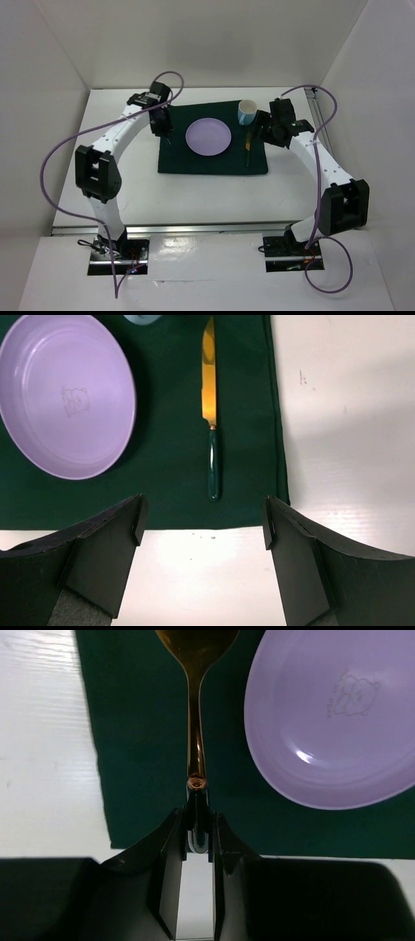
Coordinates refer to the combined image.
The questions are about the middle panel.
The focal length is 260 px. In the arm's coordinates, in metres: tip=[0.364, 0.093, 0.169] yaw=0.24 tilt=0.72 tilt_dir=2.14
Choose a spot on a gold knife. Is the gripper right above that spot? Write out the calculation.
Gold knife: at (209, 412)
Where the gripper would land: (243, 462)
Offset right in the picture ≈ -0.038 m
Offset up in the picture ≈ 0.054 m
Picture right, in the arm's axes = (cos(yaw), sin(yaw)) = (cos(0.24), sin(0.24)) = (0.971, 0.238)
Picture up, in the arm's axes = (-sin(yaw), cos(yaw)) = (-0.238, 0.971)
Move = offset right × picture right + offset up × picture up = -0.038 × (0.971, 0.238) + 0.054 × (-0.238, 0.971) = (-0.050, 0.043) m
Goal = tip + move = (0.364, 0.093) + (-0.050, 0.043) = (0.314, 0.136) m
Length of the move = √((-0.050)² + 0.043²) = 0.066 m
Lined up (within 0.02 m)? 0.066 ≥ 0.02, so no
